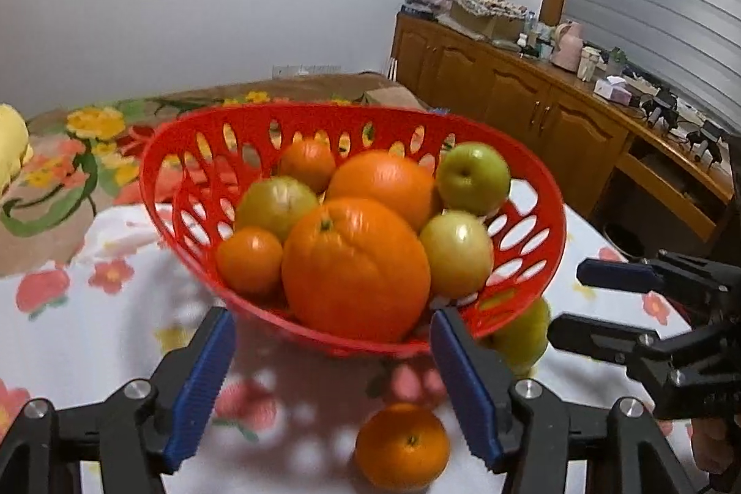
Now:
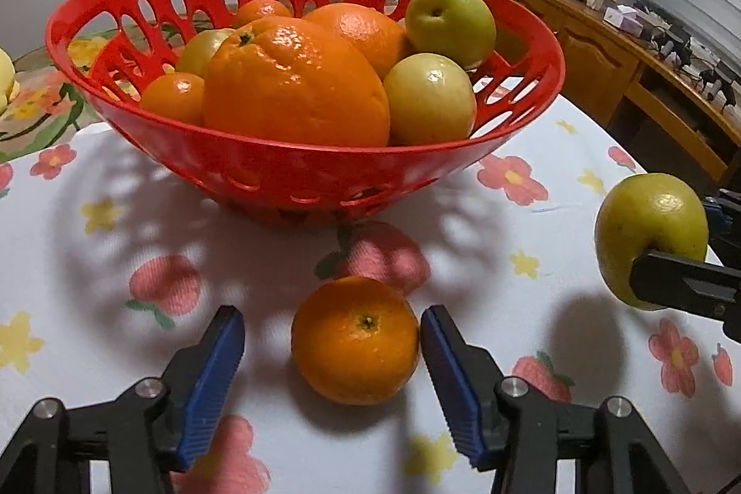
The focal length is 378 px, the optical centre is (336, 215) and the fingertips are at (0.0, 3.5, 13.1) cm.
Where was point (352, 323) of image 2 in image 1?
[401, 442]
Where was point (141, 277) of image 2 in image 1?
[223, 399]
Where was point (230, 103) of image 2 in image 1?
[314, 283]
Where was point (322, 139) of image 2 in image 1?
[385, 312]
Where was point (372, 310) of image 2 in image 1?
[415, 431]
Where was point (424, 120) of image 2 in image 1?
[457, 281]
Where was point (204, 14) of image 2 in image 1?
[252, 149]
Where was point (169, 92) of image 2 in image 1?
[246, 251]
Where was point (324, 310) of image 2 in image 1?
[381, 433]
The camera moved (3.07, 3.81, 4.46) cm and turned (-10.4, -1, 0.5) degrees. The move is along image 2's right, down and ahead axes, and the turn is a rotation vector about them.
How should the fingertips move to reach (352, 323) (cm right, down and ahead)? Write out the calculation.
In image 1: (401, 442)
Lens distortion: too large to triangulate
Depth ≈ 11.2 cm
Right of the camera = (x − centre x) × depth ÷ focal length = (352 − 336) × 11.2 ÷ 378 = 0.5 cm
Down from the camera = (y − centre y) × depth ÷ focal length = (323 − 215) × 11.2 ÷ 378 = 3.2 cm
From the fingertips = (right, down, depth) − fingertips = (0.5, 3.2, 11.2) − (0.0, 3.5, 13.1) = (0.5, -0.3, -1.9) cm
Between the fingers? yes
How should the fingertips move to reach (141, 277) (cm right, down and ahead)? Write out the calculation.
In image 1: (223, 399)
Lens distortion: significant, but it mostly cancels in the depth
With the camera's turn undone = (223, 399) rotated by (10.4, 1, -0.5) degrees = (239, 320)
Disparity in x = 239 − 141 = 98 px
Pixels from centre = 239 − 336 = -97 px
Depth = (focal length × move right − pixels from centre × move ahead) ÷ disparity = (378 × 3.07 − (-97) × 4.46) ÷ 98 = (1160.46 − (-432.62)) ÷ 98 = 1593.08 ÷ 98 = 16.3 cm
Right of the camera ≈ -9.5 cm
Down from the camera ≈ 3.0 cm
From the fingertips = (right, down, depth) − fingertips = (-9.5, 3.0, 16.3) − (0.0, 3.5, 13.1) = (-9.5, -0.5, 3.2) cm
Between the fingers? no
